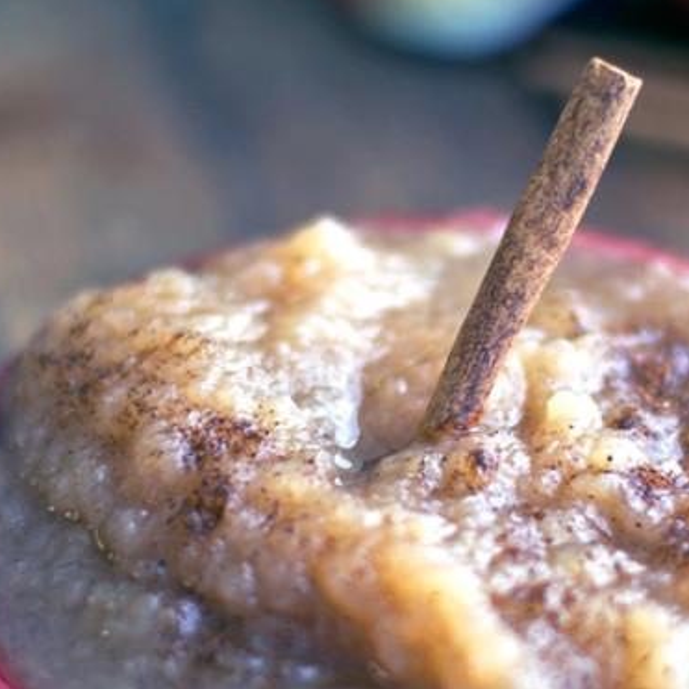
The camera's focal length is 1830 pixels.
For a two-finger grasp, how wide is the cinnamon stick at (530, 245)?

About 0.8cm

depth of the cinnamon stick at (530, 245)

About 23.1cm

